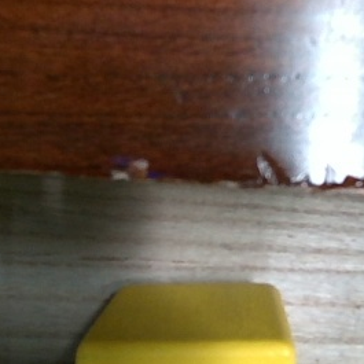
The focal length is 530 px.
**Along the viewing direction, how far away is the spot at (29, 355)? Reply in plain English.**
From the lens, the spot at (29, 355) is about 17.7 centimetres away.

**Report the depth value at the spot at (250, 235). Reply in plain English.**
The camera sees the spot at (250, 235) at a depth of 17.6 centimetres.

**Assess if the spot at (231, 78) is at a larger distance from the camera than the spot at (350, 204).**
no

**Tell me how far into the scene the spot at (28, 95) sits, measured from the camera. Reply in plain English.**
The range from the camera to the spot at (28, 95) is 8.9 centimetres.

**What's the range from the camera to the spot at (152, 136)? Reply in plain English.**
Along the camera's viewing axis, the spot at (152, 136) is 8.9 centimetres out.

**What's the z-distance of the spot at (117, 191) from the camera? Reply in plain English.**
In this image, the depth of the spot at (117, 191) is roughly 17.5 centimetres.

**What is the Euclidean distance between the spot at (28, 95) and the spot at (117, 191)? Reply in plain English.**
As the crow flies, the spot at (28, 95) to the spot at (117, 191) is 8.8 centimetres.

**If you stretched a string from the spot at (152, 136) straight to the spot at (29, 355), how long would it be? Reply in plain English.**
Measured point to point, the spot at (152, 136) and the spot at (29, 355) are 11.8 centimetres apart.

